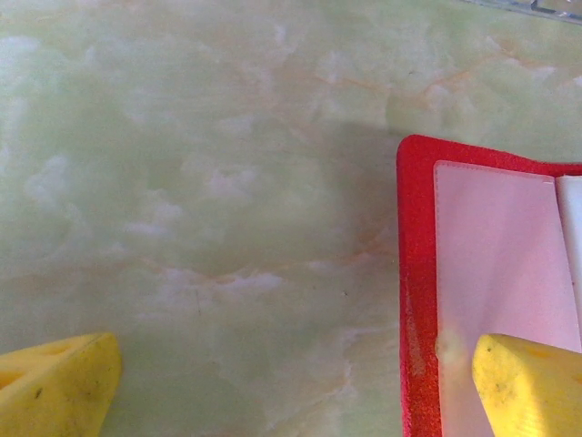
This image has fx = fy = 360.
camera to the card holder located at <499, 273> distance pls
[cm] No need to be exact.
about 12 centimeters
Could you estimate how far the surface at <507, 118> is from the camera, in cm? No need to be exact.
about 13 centimeters
Estimate how far the card holder located at <499, 273> lies from the surface at <82, 313> in the physical scene. [cm] No need to be exact.
about 13 centimeters
Give me the depth of the surface at <551, 45>. [cm] No need to be exact.
about 14 centimeters
what depth is the surface at <444, 396> at
[cm] No need to be exact.
about 11 centimeters
Tell me the distance from the viewpoint to the surface at <293, 135>. [cm] No need to be exact.
about 11 centimeters
